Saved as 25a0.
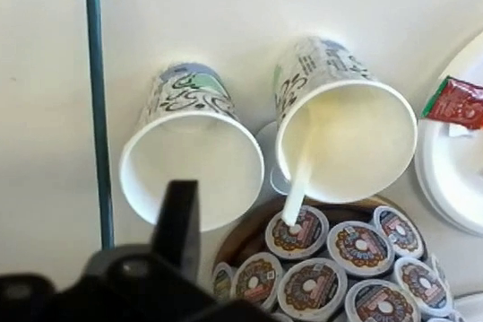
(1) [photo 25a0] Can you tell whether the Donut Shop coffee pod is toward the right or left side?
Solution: right
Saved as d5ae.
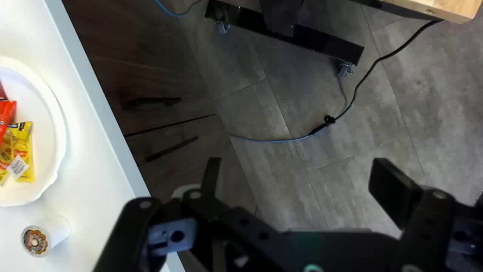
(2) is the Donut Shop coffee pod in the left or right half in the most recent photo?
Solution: left
